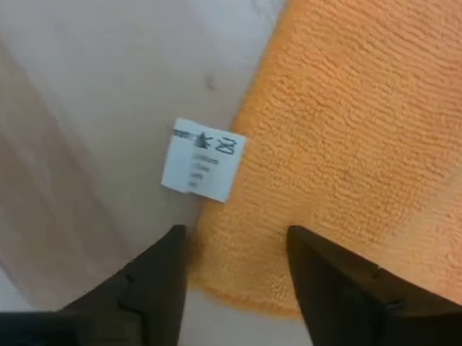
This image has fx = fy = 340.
(1) Is the part of the orange towel at (388, 121) lost if only the left half of the frame is kept?
Solution: yes
(2) If you stood in front of the camera looking at it, would the orange towel at (388, 121) be on your right?
Solution: no
